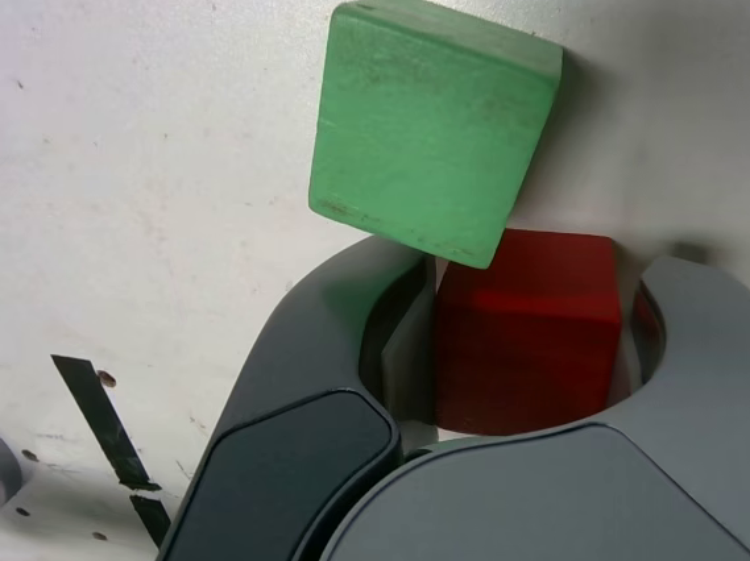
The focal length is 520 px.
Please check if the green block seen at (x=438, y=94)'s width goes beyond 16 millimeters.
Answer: Yes.
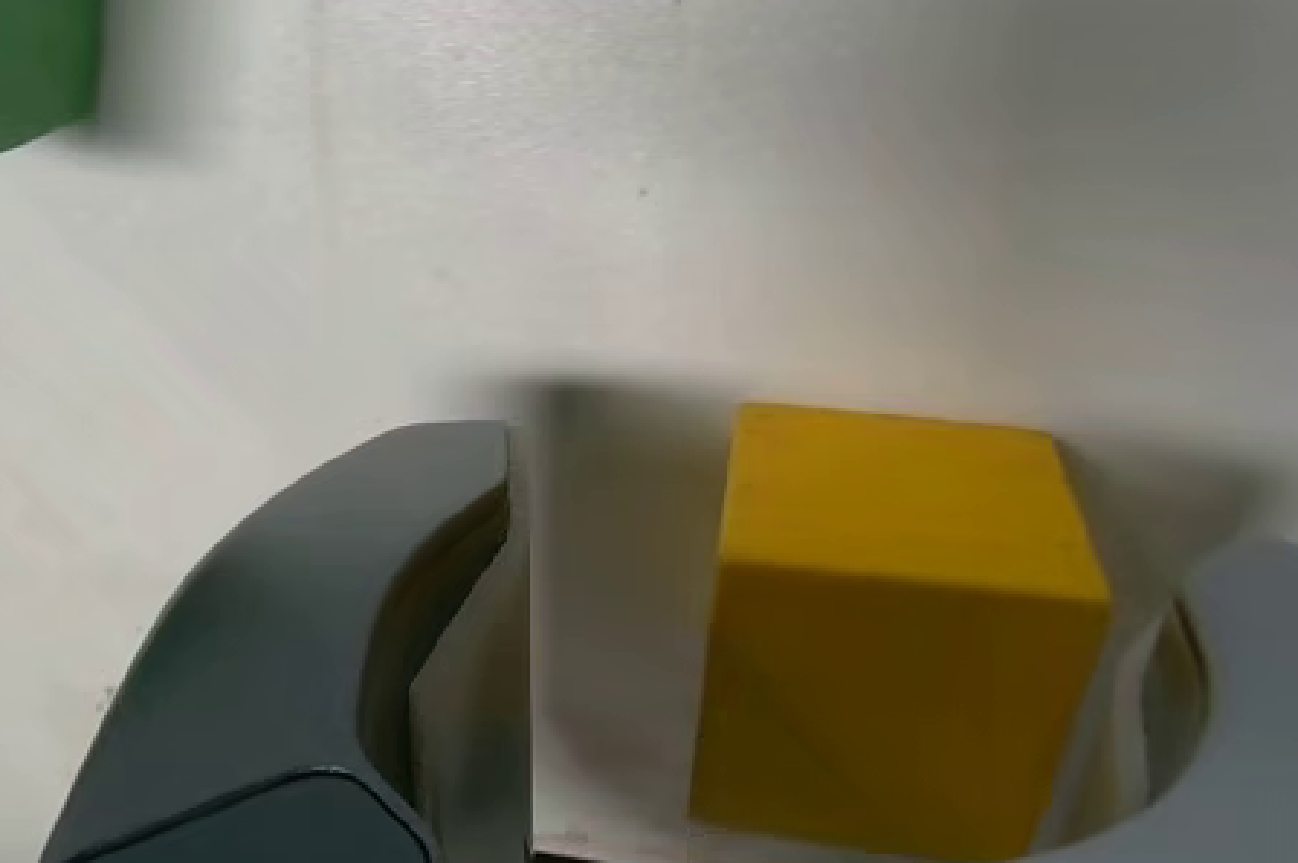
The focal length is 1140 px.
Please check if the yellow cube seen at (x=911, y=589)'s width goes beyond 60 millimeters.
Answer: No.
